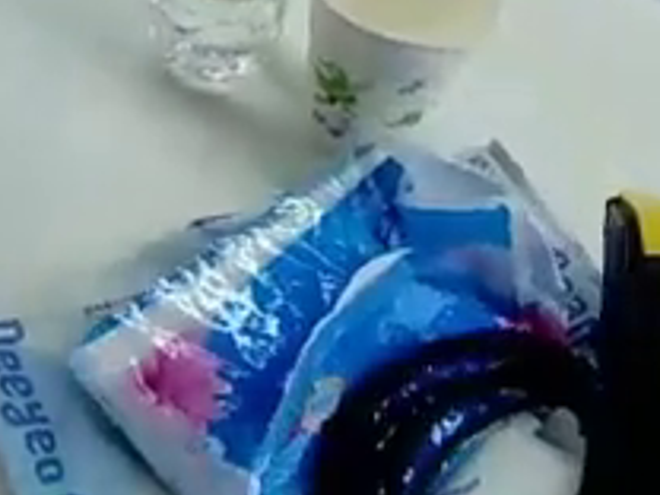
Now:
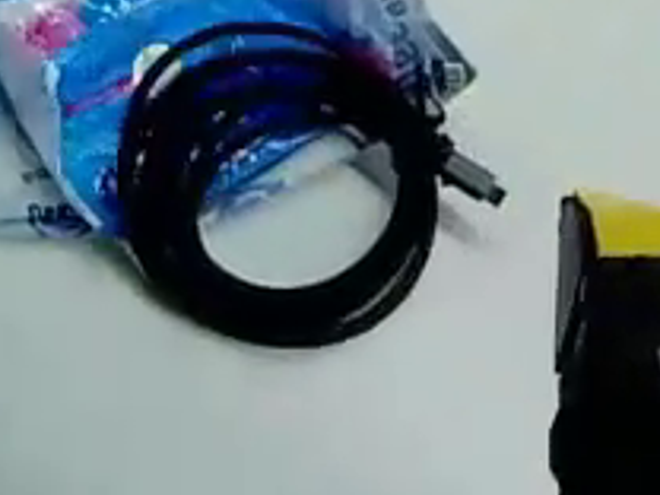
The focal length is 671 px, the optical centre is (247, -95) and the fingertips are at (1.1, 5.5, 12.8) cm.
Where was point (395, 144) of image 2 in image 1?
[579, 410]
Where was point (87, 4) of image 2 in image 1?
[217, 329]
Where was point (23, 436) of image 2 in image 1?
out of view
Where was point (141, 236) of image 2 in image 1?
out of view
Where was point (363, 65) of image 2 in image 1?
[536, 333]
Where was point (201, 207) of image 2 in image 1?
out of view
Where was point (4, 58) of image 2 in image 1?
[133, 421]
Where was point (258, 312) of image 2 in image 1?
out of view
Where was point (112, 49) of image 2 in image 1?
[277, 394]
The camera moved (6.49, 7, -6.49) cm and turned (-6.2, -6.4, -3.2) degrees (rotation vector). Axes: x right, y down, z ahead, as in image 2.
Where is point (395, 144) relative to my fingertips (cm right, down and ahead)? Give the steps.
In image 1: (579, 410)
Lens distortion: too large to triangulate
Depth by eye ~ 22.0 cm
Right of the camera ~ 5.1 cm
Down from the camera ~ 8.4 cm
Offset = (right, down, depth) - fingertips = (5.1, 8.4, 22.0) - (1.1, 5.5, 12.8) = (4.0, 2.9, 9.2) cm
Between the fingers? no
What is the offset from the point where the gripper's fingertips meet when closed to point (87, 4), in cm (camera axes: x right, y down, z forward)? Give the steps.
In image 1: (217, 329)
Lens distortion: too large to triangulate
Depth by eye ~ 25.2 cm
Right of the camera ~ -6.2 cm
Down from the camera ~ 3.8 cm
Offset = (right, down, depth) - fingertips = (-6.2, 3.8, 25.2) - (1.1, 5.5, 12.8) = (-7.3, -1.7, 12.4) cm
Between the fingers? no
